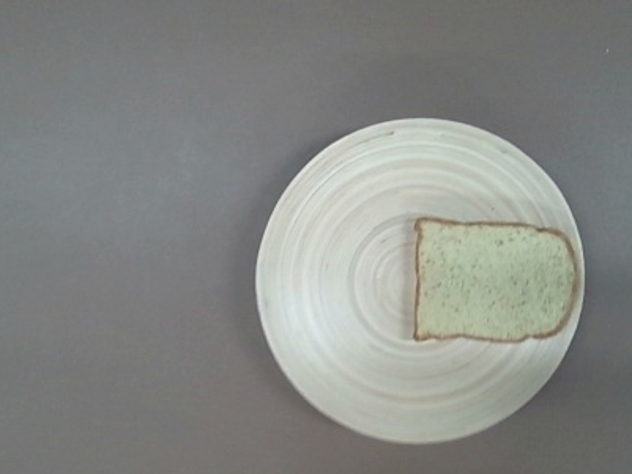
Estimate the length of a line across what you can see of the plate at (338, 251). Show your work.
Physical size ≈ 30.4 cm
Edges: (420, 120), (420, 443)
Apparent size = 443 - 120 = 323 px
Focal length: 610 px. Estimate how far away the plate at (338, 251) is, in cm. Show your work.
Distance = focal length * physical size / apparent size = 610 * 30.4 / 323 = 57.4 cm
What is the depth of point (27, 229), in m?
0.605
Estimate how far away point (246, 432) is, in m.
0.629
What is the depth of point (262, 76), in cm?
58.1
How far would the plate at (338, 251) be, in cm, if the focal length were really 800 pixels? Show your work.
Distance = focal length * physical size / apparent size = 800 * 30.4 / 323 = 75.3 cm
